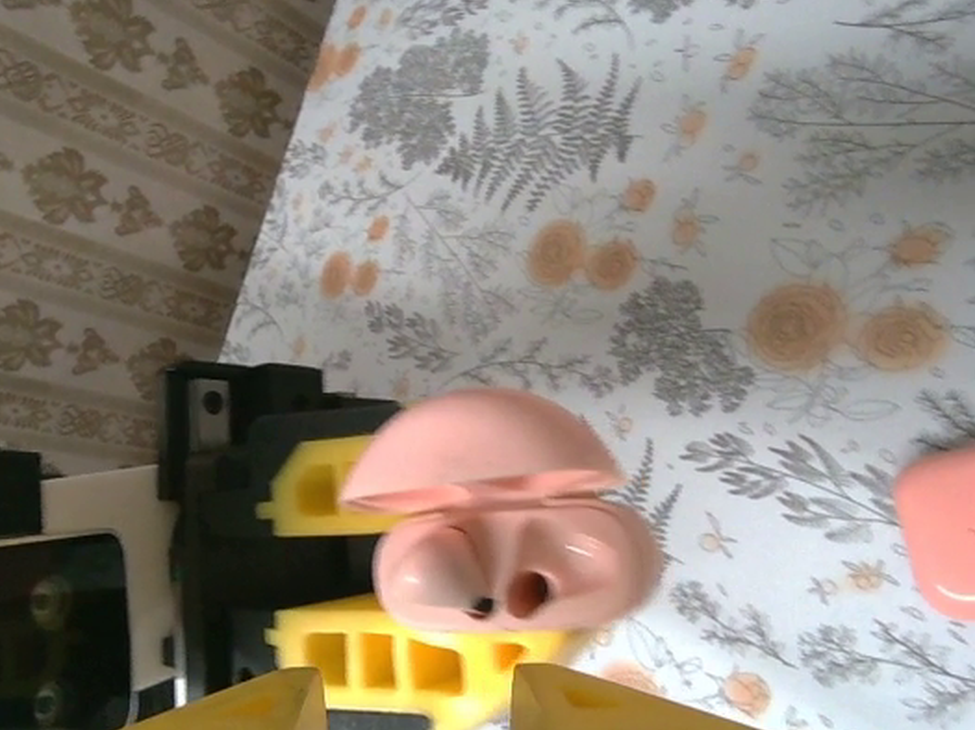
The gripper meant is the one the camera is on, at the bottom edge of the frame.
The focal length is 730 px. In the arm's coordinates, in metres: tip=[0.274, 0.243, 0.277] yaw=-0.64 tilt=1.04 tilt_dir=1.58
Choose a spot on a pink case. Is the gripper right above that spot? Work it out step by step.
Pink case: pixel (508, 543)
Going straight down, the gripper lands at: (915, 661)
Error right in the image ≈ -0.005 m
Error up in the image ≈ 0.022 m
Image right, in the arm's axes = (cos(yaw), sin(yaw)) = (cos(-0.64), sin(-0.64)) = (0.802, -0.597)
Image up, in the arm's axes = (-sin(yaw), cos(yaw)) = (0.597, 0.802)
Move = error right · image right + error up · image up = -0.005 · (0.802, -0.597) + 0.022 · (0.597, 0.802) = (0.009, 0.021) m
Target = tip + move = (0.274, 0.243) + (0.009, 0.021) = (0.283, 0.264) m
Distance to move = √(0.009² + 0.021²) = 0.023 m
Lined up (within 0.02 m)? 0.023 ≥ 0.02, so no
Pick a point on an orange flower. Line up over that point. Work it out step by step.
Orange flower: pixel (558, 247)
Going straight down, the gripper lands at: (915, 661)
Error right in the image ≈ -0.133 m
Error up in the image ≈ 0.232 m
Image right, in the arm's axes = (cos(yaw), sin(yaw)) = (cos(-0.64), sin(-0.64)) = (0.802, -0.597)
Image up, in the arm's axes = (-sin(yaw), cos(yaw)) = (0.597, 0.802)
Move = error right · image right + error up · image up = -0.133 · (0.802, -0.597) + 0.232 · (0.597, 0.802) = (0.032, 0.265) m
Target = tip + move = (0.274, 0.243) + (0.032, 0.265) = (0.306, 0.508) m
Distance to move = √(0.032² + 0.265²) = 0.267 m
Lined up already (within 0.02 m)? 0.267 ≥ 0.02, so no
